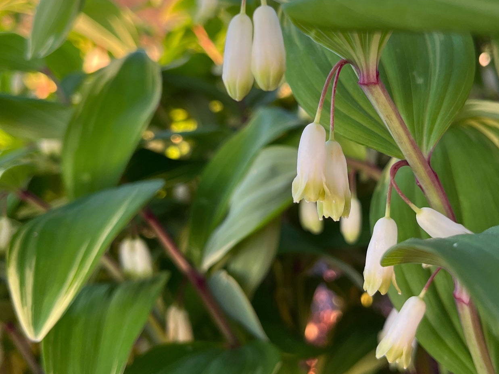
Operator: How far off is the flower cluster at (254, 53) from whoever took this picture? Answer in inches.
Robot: About 5.9 in.
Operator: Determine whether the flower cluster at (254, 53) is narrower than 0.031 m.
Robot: Yes.
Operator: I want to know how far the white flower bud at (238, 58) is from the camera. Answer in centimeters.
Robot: About 15.4 cm.
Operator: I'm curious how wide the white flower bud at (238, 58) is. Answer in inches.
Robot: About 0.2 in.
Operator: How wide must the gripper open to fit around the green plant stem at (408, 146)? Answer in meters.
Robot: About 0.004 m.
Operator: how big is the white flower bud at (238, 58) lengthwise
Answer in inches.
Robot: About 0.8 in.
